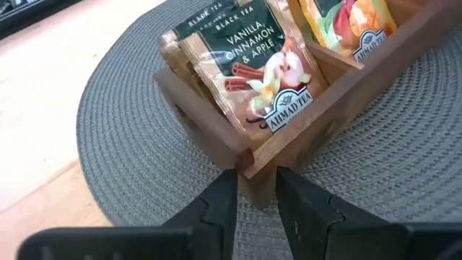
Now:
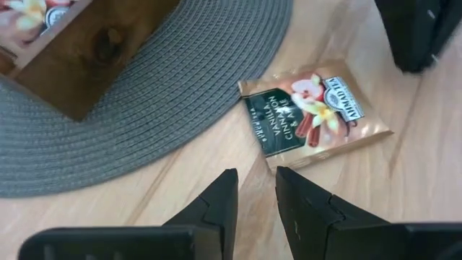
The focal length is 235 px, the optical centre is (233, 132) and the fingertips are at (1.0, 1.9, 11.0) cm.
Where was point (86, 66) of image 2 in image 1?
[299, 157]
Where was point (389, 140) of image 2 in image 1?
out of view
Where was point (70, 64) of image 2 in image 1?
[290, 157]
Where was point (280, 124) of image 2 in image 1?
out of view
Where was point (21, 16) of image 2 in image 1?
[256, 96]
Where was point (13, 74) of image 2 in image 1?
[250, 174]
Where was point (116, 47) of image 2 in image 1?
[327, 136]
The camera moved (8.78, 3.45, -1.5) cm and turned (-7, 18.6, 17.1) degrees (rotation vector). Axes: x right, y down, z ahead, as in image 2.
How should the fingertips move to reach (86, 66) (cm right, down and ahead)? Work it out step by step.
Same point in image 1: (299, 157)
Lens distortion: small
Corrected for the turn = (299, 157) rotated by (7, -18.6, -17.1) degrees = (222, 119)
Parallax in x = 222 - 86 = 136 px
Pixels from centre = 222 - 233 = -11 px
Depth = (focal length * move right - pixels from centre * move ahead) / parallax = (235 * 8.78 - (-11) * (-1.5)) / 136 = (2063.3 - 16.5) / 136 = 2046.8 / 136 = 15.0 cm
Right of the camera = (x - centre x) * depth / focal length = (86 - 233) * 15.0 / 235 = -9.4 cm
Down from the camera = (y - centre y) * depth / focal length = (66 - 132) * 15.0 / 235 = -4.2 cm
Offset = (right, down, depth) - fingertips = (-9.4, -4.2, 15.0) - (1.0, 1.9, 11.0) = (-10.4, -6.1, 4.0) cm
Would the fingertips close on that exact spot? no
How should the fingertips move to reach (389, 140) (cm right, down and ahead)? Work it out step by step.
Same point in image 1: out of view, so can't triangulate
Depth ~ 14.3 cm
Right of the camera = (x - centre x) * depth / focal length = (389 - 233) * 14.3 / 235 = 9.5 cm
Down from the camera = (y - centre y) * depth / focal length = (140 - 132) * 14.3 / 235 = 0.5 cm
Offset = (right, down, depth) - fingertips = (9.5, 0.5, 14.3) - (1.0, 1.9, 11.0) = (8.5, -1.4, 3.3) cm
Would the fingertips close on that exact spot? no
